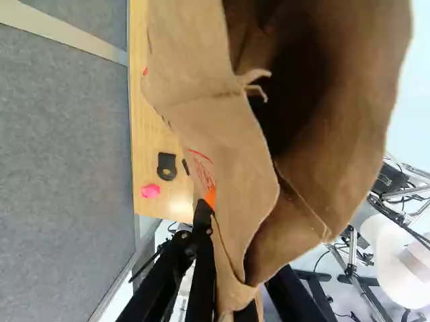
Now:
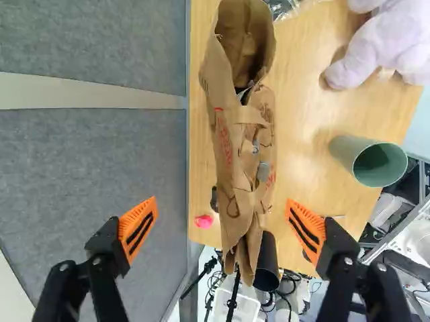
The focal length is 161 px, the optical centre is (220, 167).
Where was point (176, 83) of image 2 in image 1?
[113, 31]
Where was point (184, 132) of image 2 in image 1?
[125, 91]
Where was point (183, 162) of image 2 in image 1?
[124, 125]
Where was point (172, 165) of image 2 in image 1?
[109, 124]
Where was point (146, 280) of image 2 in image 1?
[79, 251]
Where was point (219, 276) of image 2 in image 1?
hidden
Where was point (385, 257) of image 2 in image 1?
hidden
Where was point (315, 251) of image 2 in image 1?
moved
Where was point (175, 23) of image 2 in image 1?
out of view
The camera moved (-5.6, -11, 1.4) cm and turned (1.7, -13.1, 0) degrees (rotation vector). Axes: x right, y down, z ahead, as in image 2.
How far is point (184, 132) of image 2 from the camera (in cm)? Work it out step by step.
Same point in image 1: (125, 91)
Lens distortion: small
Corrected for the turn = (125, 91) rotated by (-1.7, 13.1, 0) degrees = (170, 104)
Shift in y = 104 - 132 = -28 px
Pixels from centre = 104 - 167 = -63 px
Depth = (focal length * move down - pixels from centre * move ahead) / shift = (161 * (-11) - (-63) * 1.4) / (-28) = (-1771 - (-88.2)) / (-28) = -1682.8 / (-28) = 60.1 cm
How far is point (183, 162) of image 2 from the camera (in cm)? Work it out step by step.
Same point in image 1: (124, 125)
Lens distortion: small
Corrected for the turn = (124, 125) rotated by (-1.7, 13.1, 0) degrees = (169, 134)
Shift in y = 134 - 162 = -28 px
Pixels from centre = 134 - 167 = -33 px
Depth = (focal length * move down - pixels from centre * move ahead) / shift = (161 * (-11) - (-33) * 1.4) / (-28) = (-1771 - (-46.2)) / (-28) = -1724.8 / (-28) = 61.6 cm
